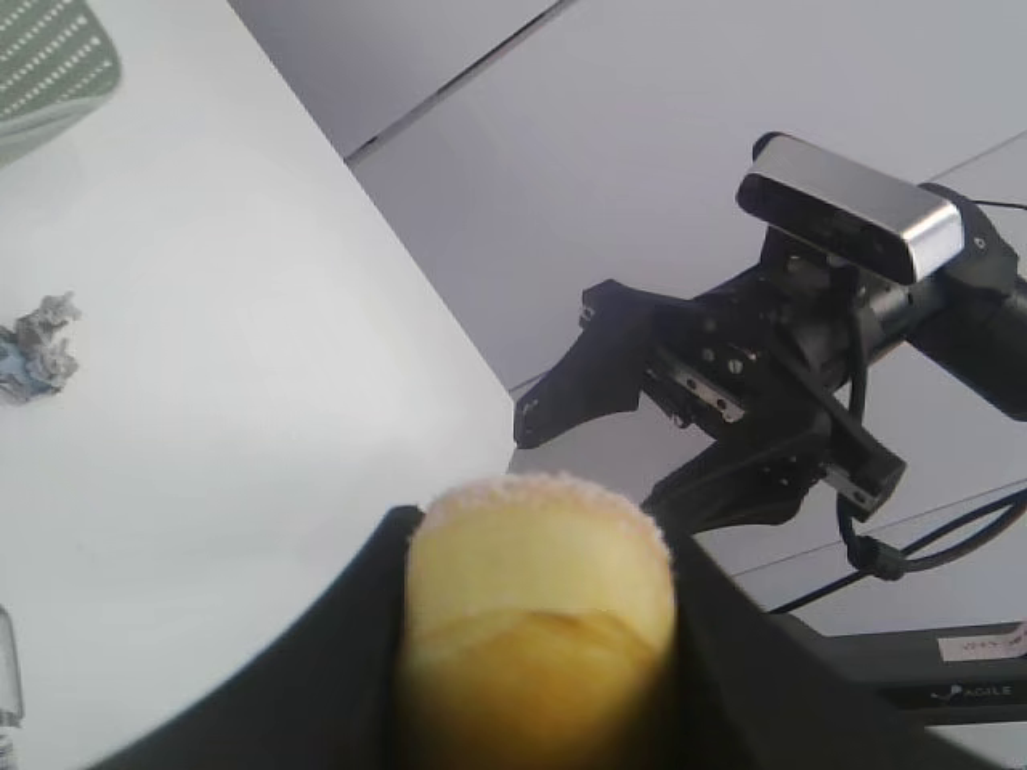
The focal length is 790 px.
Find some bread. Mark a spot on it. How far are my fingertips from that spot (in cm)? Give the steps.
Where the fingertips would meet: at (529, 566), depth ~ 12.0 cm
Bread: at (536, 661), depth ~ 7.8 cm
Forward = object depth - fingertip depth = 7.8 - 12.0 = -4.2 cm
Right of the fingertips ~ 0.0 cm
Down from the fingertips ~ -0.2 cm
Total distance = sqrt(forward**2 + right**2 + down**2) = sqrt((-4.2)**2 + 0.0**2 + (-0.2)**2) = 4.2 cm
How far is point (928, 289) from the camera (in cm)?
34.4
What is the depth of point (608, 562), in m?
0.085
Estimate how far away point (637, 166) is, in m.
0.839
